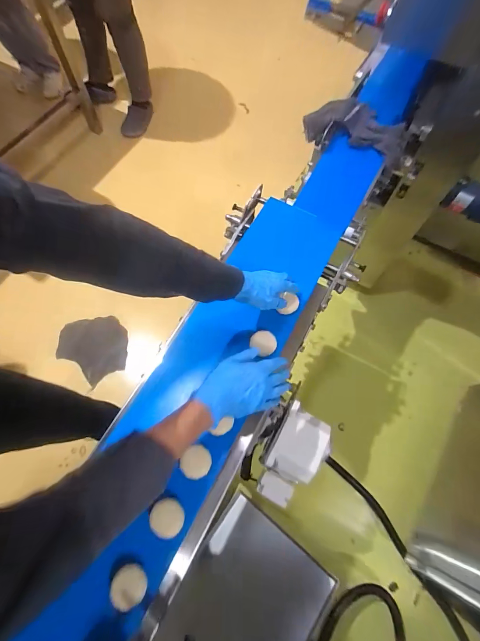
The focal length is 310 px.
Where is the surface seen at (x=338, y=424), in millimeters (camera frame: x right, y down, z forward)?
(380, 400, 1211)

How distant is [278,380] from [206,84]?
245.4cm

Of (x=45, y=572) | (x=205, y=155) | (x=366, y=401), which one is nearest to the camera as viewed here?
(x=45, y=572)

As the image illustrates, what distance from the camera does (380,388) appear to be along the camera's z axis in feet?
4.212

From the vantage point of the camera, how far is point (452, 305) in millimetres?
1501

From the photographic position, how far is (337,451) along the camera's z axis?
1167 millimetres

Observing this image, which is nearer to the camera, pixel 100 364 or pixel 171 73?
pixel 100 364

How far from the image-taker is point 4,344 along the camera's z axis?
1491 mm

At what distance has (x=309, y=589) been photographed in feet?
2.830

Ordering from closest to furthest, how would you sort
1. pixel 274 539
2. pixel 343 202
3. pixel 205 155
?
pixel 343 202, pixel 274 539, pixel 205 155

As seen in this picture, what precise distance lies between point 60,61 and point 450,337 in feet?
8.928

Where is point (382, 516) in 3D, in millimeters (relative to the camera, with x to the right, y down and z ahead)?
(497, 686, 1102)

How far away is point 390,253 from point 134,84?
172.7 centimetres

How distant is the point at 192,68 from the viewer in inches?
84.29

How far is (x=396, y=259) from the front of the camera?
56.39 inches

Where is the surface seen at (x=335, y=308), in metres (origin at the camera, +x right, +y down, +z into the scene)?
(0.419, -0.053, 1.378)

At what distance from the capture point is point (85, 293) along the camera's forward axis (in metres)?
1.658

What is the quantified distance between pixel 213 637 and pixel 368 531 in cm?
60.1

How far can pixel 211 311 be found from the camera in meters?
0.636

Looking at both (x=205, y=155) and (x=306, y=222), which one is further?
(x=205, y=155)

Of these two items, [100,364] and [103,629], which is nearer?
[103,629]

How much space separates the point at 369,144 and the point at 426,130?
133mm

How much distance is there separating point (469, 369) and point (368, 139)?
40.32 inches
